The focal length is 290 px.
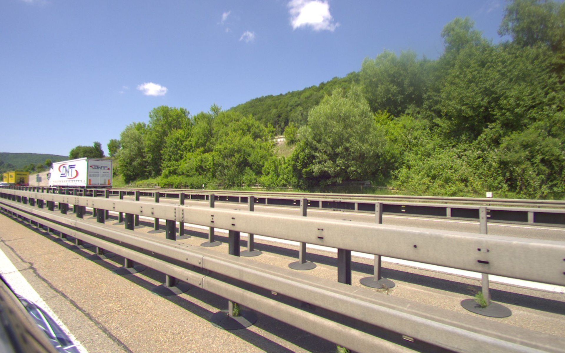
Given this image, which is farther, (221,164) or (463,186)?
(221,164)

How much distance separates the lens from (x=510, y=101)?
63.6ft

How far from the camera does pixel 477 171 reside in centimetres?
2070

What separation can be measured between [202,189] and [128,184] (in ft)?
99.8

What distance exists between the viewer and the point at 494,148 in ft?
67.7

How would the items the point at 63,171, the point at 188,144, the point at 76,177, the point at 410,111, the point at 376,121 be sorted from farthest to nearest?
the point at 188,144 → the point at 63,171 → the point at 76,177 → the point at 410,111 → the point at 376,121

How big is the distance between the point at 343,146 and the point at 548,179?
12.7 m

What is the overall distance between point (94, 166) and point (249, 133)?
60.3 ft

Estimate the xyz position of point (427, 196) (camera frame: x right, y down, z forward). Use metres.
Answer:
(10.73, 1.48, 21.10)

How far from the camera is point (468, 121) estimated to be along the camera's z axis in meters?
22.7

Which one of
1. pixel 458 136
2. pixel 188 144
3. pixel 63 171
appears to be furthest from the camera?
pixel 188 144

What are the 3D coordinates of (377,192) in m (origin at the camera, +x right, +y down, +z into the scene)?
(8.02, 1.35, 23.75)

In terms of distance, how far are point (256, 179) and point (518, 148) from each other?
887 inches

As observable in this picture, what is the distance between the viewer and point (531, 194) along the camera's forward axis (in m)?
17.7

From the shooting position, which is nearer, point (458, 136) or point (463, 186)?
point (463, 186)

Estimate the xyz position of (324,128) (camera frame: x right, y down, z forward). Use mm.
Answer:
(3858, -3854, 24644)

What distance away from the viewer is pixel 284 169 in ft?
99.7

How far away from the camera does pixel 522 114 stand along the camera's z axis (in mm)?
19327

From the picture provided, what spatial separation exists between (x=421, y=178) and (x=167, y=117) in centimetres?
4243

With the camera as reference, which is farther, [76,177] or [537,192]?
[76,177]

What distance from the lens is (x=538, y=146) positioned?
18.0 metres

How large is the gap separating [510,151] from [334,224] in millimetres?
16040

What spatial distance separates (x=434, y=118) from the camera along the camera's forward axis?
26957 mm
